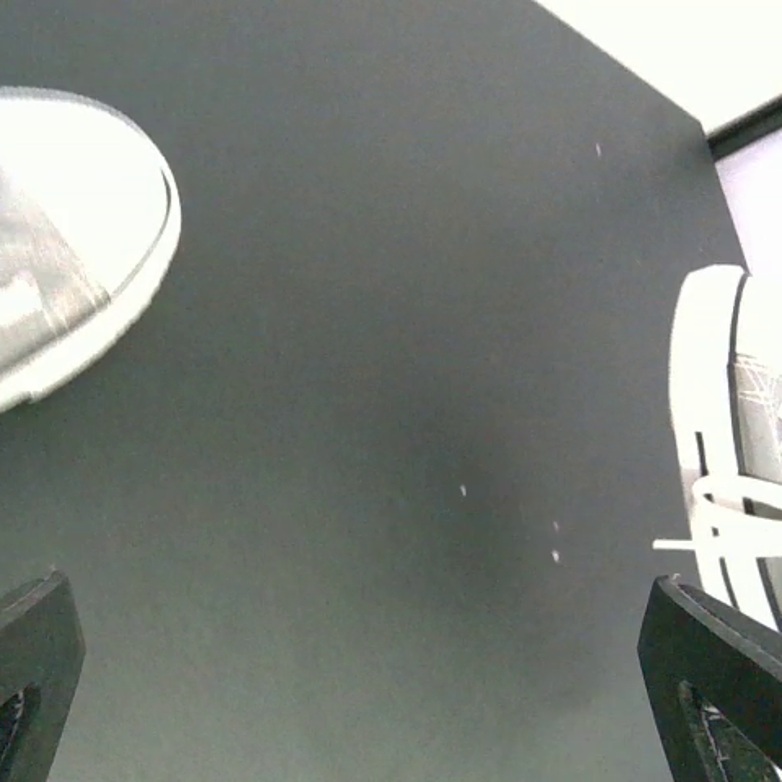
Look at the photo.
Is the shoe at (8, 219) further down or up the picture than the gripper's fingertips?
Up
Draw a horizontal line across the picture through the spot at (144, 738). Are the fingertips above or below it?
Above
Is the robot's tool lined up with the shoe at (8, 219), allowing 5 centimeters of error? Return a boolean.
False
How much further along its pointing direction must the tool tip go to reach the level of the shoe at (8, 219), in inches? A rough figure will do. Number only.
4
